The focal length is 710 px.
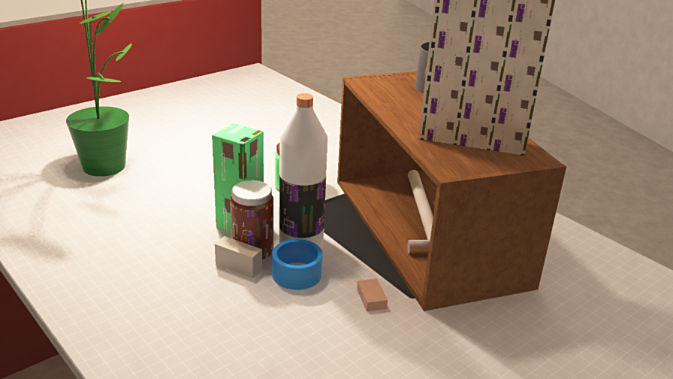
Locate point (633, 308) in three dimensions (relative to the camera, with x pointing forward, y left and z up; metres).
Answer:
(1.280, -0.534, -0.214)

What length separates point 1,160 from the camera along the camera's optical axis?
65.13 inches

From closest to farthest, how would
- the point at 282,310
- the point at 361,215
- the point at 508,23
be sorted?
1. the point at 508,23
2. the point at 282,310
3. the point at 361,215

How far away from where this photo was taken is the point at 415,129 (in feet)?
4.240

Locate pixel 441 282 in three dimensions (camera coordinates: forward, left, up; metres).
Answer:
(1.226, -0.180, -0.160)

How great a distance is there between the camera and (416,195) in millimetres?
1540

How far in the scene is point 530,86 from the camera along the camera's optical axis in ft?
3.805

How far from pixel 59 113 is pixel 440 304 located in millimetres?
1194

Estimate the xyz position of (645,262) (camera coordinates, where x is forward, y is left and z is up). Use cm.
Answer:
(141.1, -61.2, -14.4)

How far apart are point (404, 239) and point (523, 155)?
0.317 metres

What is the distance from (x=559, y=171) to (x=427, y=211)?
34.5 centimetres

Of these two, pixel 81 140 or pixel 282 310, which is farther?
pixel 81 140

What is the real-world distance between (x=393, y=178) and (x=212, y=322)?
0.613 metres

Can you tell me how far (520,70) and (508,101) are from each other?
0.183ft

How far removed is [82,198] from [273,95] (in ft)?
2.361

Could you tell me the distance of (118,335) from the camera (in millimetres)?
1157

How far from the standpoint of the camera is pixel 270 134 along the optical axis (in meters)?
1.839

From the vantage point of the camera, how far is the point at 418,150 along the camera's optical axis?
48.05 inches

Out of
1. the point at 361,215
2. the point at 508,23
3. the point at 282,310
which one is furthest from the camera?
the point at 361,215

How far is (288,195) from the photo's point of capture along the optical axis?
52.02 inches

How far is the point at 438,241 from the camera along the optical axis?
1.178 metres

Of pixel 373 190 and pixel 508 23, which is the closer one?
pixel 508 23
